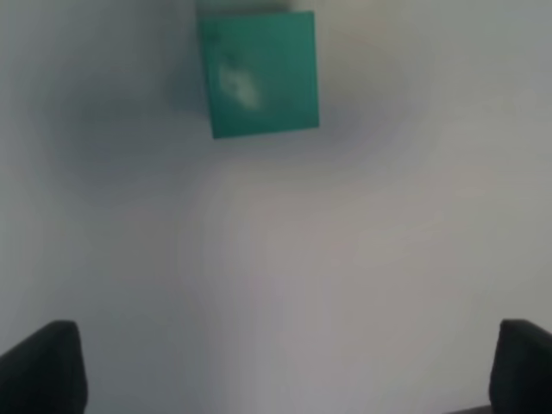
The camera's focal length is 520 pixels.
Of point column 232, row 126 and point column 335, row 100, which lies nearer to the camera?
point column 232, row 126
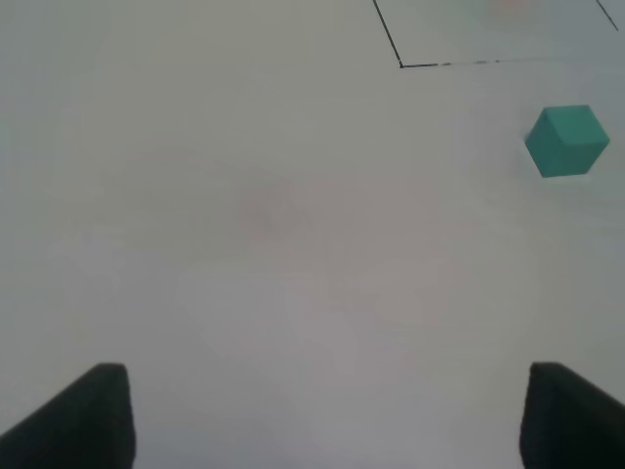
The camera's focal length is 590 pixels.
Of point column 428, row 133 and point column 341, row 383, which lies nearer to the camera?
point column 341, row 383
